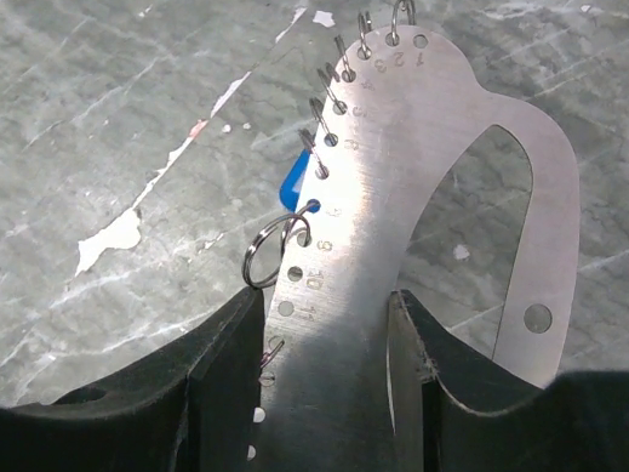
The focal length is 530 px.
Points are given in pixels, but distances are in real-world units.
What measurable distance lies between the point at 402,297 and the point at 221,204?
11.7cm

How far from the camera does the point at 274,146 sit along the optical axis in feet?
0.728

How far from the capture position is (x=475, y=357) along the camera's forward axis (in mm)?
91

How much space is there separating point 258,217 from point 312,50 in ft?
0.239

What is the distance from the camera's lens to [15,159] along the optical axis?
0.236 metres

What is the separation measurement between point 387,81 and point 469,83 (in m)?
0.025

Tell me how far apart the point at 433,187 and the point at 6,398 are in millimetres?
218

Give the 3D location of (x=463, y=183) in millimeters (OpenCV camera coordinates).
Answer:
(62, -22, 214)

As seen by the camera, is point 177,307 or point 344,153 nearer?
point 344,153

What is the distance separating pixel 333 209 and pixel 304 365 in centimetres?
4.5

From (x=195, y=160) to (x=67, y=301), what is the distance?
3.38 inches

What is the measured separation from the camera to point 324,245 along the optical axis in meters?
0.150

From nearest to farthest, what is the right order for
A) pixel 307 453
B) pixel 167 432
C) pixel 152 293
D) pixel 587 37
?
pixel 167 432
pixel 307 453
pixel 587 37
pixel 152 293

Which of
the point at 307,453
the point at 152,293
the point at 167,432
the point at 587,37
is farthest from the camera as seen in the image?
the point at 152,293

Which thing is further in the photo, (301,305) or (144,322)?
(144,322)

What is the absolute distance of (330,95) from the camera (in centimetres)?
15.6

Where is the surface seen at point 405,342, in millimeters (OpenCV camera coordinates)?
(18, 22, 105)

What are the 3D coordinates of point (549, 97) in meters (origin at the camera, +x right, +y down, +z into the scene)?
(0.096, -0.056, 0.207)

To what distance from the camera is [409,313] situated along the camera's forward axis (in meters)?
0.119

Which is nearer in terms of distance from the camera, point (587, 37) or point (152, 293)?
point (587, 37)

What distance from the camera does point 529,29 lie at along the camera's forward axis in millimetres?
205

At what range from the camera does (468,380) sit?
0.080 metres

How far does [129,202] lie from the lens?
0.760 feet
